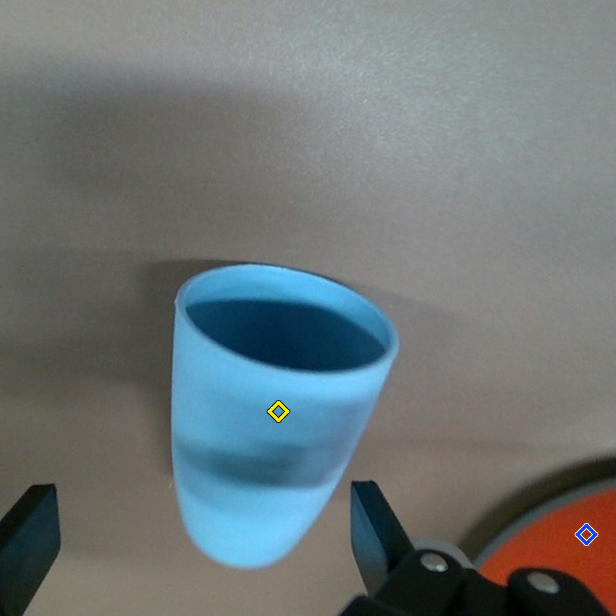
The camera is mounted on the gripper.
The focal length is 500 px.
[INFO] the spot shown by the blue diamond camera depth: 22.3 centimetres
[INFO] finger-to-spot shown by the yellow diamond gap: 3.9 centimetres
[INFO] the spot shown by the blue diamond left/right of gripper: right
